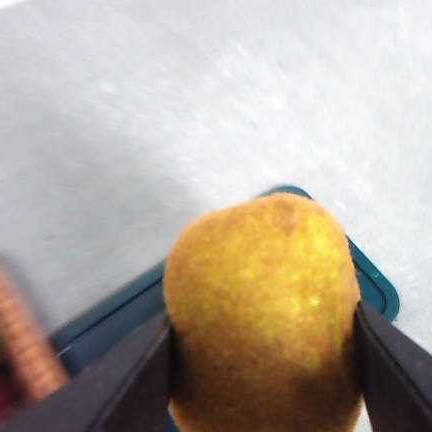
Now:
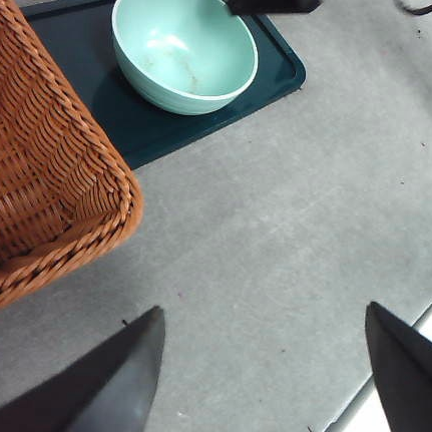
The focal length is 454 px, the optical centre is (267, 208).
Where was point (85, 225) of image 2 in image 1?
out of view
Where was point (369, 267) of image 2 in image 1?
out of view
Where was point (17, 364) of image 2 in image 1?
out of view
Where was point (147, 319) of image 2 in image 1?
on the gripper
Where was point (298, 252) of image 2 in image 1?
out of view
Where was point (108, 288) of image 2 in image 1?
out of view
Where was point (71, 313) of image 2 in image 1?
out of view
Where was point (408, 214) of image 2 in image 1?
out of view
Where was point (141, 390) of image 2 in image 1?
on the gripper
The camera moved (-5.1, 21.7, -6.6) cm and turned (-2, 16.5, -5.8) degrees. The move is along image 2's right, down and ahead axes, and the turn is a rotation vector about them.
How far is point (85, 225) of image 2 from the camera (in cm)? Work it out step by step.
Same point in image 1: out of view, so can't triangulate
Depth ~ 29.6 cm
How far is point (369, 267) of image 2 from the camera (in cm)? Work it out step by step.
Same point in image 1: out of view, so can't triangulate
Depth ~ 42.9 cm
